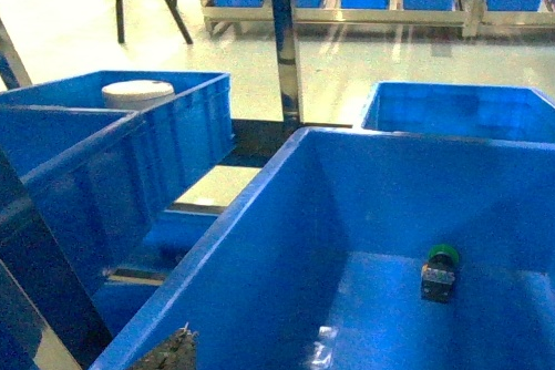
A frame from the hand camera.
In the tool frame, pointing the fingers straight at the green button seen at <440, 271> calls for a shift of 11 centimetres to the right and 22 centimetres down.
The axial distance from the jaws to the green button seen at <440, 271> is 37 centimetres.
